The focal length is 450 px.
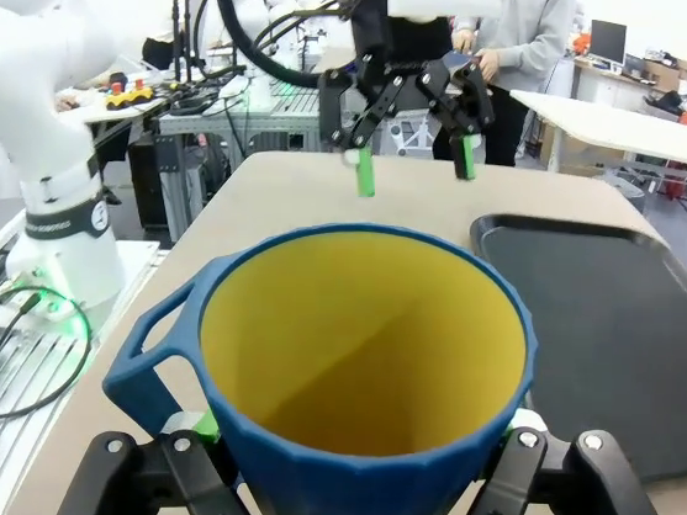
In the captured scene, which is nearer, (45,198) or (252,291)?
(252,291)

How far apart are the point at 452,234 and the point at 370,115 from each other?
19.3 cm

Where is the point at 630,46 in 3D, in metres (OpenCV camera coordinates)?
(2.683, -2.015, 3.233)

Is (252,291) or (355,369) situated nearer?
(252,291)

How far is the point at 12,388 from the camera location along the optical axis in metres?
0.422

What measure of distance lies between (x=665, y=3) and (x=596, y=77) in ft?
4.254

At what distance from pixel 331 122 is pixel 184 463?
29.5 cm

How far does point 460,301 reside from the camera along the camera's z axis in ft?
0.401

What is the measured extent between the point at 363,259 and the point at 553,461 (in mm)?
77

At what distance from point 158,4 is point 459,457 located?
4.324m

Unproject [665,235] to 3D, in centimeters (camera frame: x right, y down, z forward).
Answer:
(199.5, -14.5, 225.7)

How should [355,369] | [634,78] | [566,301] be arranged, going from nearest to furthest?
1. [355,369]
2. [566,301]
3. [634,78]

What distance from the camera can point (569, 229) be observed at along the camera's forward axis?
480 millimetres

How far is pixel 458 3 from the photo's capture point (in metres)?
0.243

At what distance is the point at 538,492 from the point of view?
9.0 centimetres

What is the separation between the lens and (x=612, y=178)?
219.1 cm

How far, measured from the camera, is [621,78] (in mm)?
2967

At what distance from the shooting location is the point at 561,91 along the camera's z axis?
10.732 feet

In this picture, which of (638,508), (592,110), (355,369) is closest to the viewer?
(638,508)

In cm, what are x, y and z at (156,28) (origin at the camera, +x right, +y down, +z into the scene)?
(-170.3, -207.0, 341.6)

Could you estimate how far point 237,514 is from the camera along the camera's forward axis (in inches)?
2.83

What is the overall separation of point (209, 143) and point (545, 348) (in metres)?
1.883

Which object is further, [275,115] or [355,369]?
[275,115]
